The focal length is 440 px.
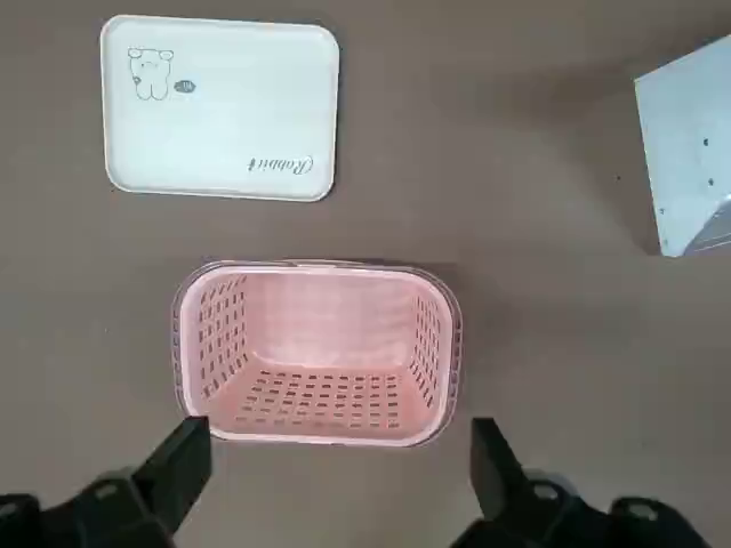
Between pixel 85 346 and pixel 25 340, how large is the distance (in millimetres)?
88

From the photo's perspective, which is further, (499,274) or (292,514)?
(292,514)

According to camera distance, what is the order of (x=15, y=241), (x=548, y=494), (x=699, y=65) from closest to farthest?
(x=548, y=494) → (x=699, y=65) → (x=15, y=241)

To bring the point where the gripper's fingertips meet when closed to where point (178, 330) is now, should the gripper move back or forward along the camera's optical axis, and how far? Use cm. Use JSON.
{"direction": "forward", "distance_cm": 30.6}

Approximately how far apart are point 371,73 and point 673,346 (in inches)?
22.43

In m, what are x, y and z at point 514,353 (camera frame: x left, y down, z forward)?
(-0.212, 0.105, 0.637)

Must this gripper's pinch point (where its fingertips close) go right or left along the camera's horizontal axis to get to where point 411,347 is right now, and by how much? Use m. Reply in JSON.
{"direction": "right", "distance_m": 0.071}

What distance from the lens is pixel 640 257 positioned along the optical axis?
61.1cm

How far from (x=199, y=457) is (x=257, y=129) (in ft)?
1.741

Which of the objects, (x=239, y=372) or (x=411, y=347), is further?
(x=411, y=347)

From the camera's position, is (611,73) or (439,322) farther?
(611,73)

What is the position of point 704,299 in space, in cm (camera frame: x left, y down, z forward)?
(-47.4, 2.7, 61.8)

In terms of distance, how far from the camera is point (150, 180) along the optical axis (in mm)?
602

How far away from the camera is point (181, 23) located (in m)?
0.567

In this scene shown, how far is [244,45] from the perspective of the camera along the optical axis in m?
0.570

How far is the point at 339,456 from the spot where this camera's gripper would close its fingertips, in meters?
0.557

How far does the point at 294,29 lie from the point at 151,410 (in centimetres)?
57.5

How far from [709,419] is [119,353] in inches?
34.45

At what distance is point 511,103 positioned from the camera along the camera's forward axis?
1.903ft

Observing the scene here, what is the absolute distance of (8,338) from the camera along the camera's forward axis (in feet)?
2.116

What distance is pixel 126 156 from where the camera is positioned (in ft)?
1.958

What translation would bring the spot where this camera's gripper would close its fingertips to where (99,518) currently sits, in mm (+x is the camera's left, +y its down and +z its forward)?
(45, -3, -69)

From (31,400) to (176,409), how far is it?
22.0 centimetres

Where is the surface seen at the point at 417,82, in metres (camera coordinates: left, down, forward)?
(-0.065, -0.259, 0.578)

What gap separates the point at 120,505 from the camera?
9.2 cm

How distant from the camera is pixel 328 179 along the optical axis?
0.597 meters

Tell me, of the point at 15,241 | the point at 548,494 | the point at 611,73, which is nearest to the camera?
the point at 548,494
